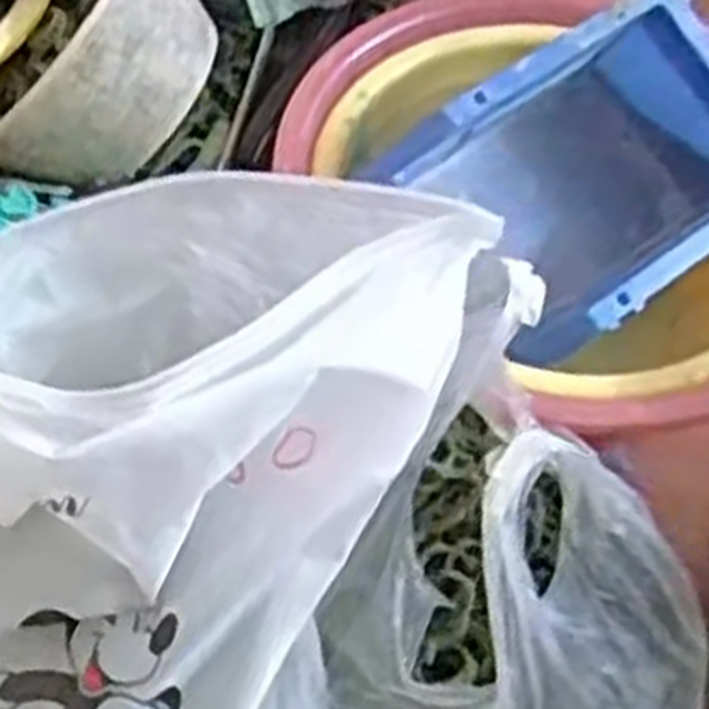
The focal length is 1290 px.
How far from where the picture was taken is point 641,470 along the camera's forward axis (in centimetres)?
68.8

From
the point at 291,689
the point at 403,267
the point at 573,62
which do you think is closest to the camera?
the point at 403,267

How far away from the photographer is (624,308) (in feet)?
1.99

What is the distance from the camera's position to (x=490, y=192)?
66.6 cm

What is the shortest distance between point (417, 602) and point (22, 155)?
32.0 cm

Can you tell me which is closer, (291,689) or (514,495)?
(514,495)

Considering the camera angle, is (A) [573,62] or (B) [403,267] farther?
(A) [573,62]

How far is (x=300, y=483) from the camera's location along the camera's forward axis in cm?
41.1

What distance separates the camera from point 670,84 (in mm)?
664

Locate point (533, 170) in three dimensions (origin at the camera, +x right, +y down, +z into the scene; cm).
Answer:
(9.3, -9.7, 69.4)

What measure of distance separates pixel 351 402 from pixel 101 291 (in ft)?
0.36

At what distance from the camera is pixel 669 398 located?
56.6cm

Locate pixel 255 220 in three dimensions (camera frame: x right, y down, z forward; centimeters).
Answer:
(-3.3, -4.5, 42.8)

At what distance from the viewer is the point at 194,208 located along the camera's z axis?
428mm

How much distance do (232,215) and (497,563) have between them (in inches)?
5.53

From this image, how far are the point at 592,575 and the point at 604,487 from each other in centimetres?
4.1

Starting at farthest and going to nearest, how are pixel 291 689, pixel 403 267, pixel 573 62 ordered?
pixel 573 62
pixel 291 689
pixel 403 267

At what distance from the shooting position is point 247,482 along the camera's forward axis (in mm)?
410

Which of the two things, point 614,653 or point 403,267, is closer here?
point 403,267

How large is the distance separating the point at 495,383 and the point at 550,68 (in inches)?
7.33

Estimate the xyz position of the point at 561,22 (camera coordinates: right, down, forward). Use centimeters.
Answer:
(11.1, -18.0, 71.3)

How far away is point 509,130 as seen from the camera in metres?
0.71

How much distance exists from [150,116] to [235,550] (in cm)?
29.2
